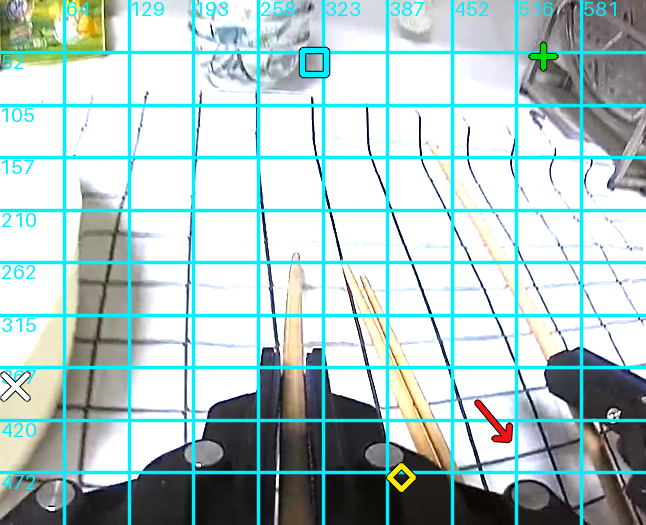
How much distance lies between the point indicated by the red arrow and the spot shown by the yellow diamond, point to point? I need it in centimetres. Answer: 18.8cm
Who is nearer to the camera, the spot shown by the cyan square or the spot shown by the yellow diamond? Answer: The spot shown by the yellow diamond
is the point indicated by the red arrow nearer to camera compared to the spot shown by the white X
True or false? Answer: False
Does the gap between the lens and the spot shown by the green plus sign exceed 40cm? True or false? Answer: True
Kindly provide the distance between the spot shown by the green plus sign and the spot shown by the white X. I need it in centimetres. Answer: 67.1cm
